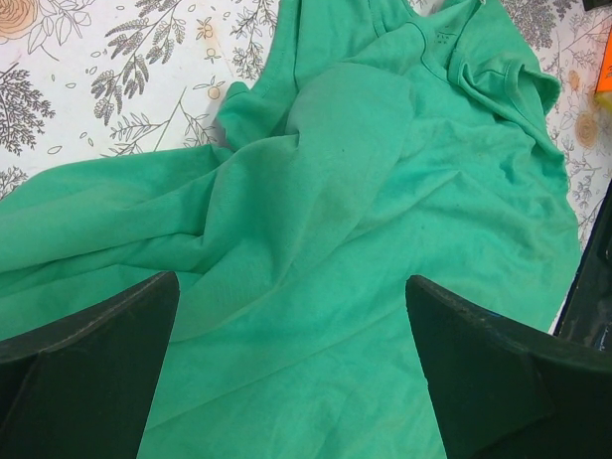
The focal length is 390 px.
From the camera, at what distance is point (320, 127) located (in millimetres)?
210

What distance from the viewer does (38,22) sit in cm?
22.0

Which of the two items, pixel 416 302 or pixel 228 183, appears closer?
pixel 416 302

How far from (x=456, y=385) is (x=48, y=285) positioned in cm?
20.0

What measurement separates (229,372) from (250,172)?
13.0cm

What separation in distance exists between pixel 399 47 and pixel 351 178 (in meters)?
0.14

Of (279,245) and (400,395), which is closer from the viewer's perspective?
(279,245)

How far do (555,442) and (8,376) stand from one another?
0.09 m

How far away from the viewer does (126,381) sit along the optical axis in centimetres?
10.4

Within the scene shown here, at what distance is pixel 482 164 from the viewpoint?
1.136 feet

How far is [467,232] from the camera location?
343mm

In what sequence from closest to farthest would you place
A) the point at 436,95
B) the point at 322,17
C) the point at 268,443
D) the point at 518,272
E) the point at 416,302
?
1. the point at 416,302
2. the point at 268,443
3. the point at 322,17
4. the point at 436,95
5. the point at 518,272

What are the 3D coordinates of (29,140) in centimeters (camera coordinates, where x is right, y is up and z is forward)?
(-15.8, 5.1, 21.6)

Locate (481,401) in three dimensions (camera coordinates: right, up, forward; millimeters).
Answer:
(41, -40, 91)

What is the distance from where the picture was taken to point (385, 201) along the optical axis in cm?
28.8

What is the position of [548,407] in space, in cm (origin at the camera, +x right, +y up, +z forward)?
(4.2, -3.1, 6.7)

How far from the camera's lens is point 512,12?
389 millimetres

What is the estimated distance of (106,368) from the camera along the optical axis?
0.09m

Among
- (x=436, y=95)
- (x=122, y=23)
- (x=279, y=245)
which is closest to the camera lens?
(x=279, y=245)

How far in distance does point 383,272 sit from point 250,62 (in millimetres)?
183

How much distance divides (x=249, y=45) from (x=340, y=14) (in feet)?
0.26

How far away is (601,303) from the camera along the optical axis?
0.44 metres

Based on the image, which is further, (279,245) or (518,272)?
(518,272)
